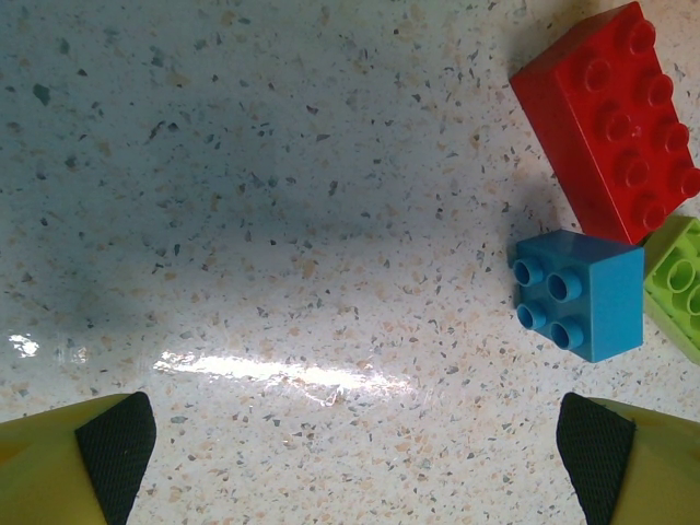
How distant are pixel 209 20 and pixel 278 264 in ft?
0.212

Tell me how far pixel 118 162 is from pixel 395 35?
8.0 cm

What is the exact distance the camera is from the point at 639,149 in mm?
125

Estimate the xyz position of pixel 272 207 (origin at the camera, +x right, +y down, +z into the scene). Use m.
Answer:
(-0.021, -0.015, 0.119)

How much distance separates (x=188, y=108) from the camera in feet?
0.350

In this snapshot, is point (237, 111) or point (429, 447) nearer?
point (237, 111)

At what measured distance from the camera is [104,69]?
0.100 m

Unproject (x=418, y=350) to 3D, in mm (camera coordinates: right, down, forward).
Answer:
(23, 30, 144)

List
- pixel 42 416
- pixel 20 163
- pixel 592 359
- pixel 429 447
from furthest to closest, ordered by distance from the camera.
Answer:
1. pixel 429 447
2. pixel 592 359
3. pixel 20 163
4. pixel 42 416

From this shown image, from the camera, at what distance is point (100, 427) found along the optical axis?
7.6 cm

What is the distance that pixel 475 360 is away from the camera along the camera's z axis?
0.152 meters

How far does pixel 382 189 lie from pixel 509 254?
52 mm

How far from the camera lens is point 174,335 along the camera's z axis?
0.392 feet

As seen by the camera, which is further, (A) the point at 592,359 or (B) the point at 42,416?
(A) the point at 592,359

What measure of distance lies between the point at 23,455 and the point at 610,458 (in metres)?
0.098

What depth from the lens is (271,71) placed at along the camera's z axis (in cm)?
11.0

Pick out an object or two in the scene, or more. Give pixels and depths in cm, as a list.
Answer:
- red brick (613, 120): 12.0 cm
- lime brick (678, 279): 15.8 cm
- blue lego (580, 290): 12.1 cm

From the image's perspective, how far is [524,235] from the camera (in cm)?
14.5
